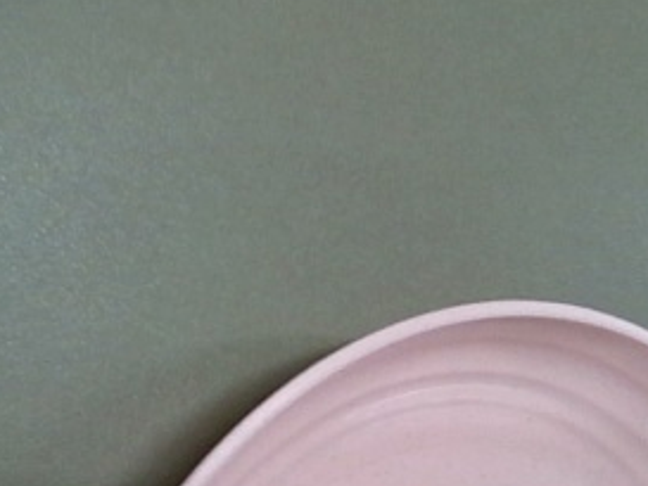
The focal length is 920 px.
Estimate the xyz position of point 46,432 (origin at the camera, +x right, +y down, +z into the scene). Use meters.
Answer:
(-0.051, 0.035, 0.162)

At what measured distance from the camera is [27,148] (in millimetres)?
168

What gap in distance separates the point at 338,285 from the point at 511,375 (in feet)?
0.137

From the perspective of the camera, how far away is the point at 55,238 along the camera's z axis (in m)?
0.169

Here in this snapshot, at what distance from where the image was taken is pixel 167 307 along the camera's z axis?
0.178 metres

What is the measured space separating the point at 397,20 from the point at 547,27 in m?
0.044

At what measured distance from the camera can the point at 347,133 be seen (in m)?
0.204

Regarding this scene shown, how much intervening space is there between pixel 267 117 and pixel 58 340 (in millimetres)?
65

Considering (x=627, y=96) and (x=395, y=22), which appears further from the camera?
(x=627, y=96)

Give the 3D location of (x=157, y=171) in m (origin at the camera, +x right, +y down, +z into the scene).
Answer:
(-0.033, -0.014, 0.181)

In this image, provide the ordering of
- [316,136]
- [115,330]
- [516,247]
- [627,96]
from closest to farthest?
1. [115,330]
2. [316,136]
3. [516,247]
4. [627,96]

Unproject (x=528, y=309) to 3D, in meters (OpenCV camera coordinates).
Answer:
(0.041, 0.014, 0.191)

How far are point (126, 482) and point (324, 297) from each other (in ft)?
0.186

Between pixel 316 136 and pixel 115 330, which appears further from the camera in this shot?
pixel 316 136

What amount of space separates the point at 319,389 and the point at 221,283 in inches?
1.25

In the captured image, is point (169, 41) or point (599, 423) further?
point (599, 423)

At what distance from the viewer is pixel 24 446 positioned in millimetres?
160

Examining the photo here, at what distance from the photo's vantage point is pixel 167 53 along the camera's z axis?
0.186 metres

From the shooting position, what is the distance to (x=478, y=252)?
0.715 ft

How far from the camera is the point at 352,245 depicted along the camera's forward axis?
201 millimetres

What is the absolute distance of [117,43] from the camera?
7.11 inches

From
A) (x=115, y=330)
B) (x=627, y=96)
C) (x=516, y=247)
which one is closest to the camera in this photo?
(x=115, y=330)

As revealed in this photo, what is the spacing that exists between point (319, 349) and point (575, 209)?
0.080 m
